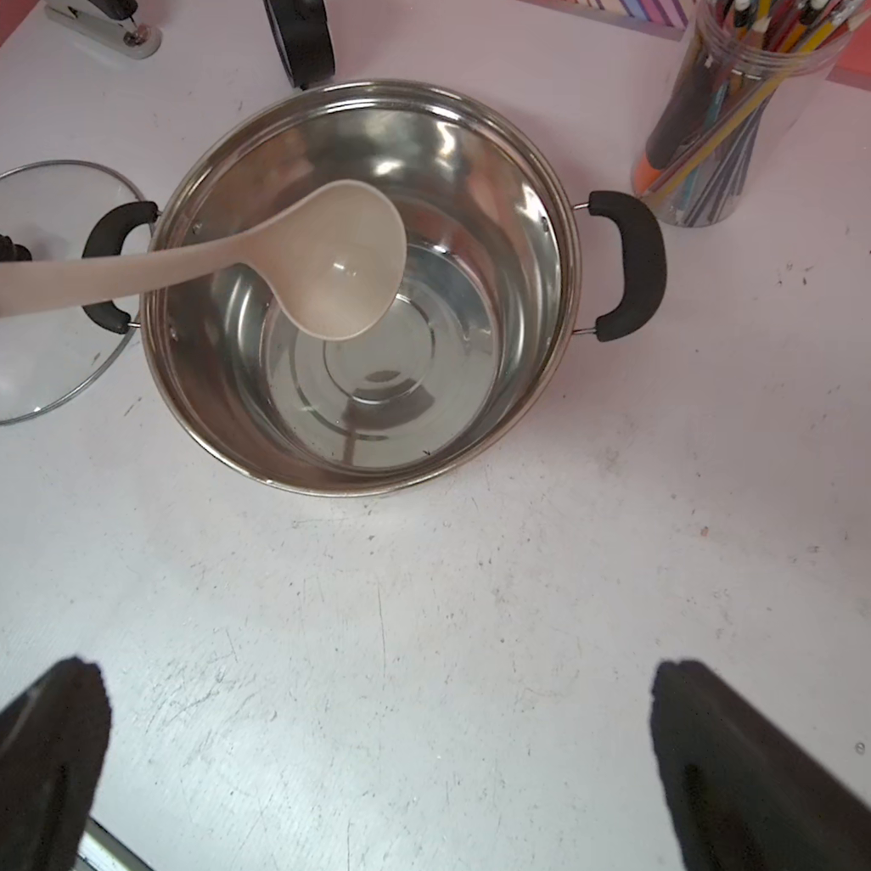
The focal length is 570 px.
How far left/right must the TCP travel to sit in line with the pencil cup at pixel (x=731, y=99)? Answer in a sentence.
Taken left-right from the claw, the pencil cup at pixel (x=731, y=99) is located 0.209 meters right.
how far is the pencil cup at pixel (x=731, y=99) in front of gripper along the direction its pointing
Answer in a sentence.
The approach-axis offset between the TCP and the pencil cup at pixel (x=731, y=99) is 0.324 meters.
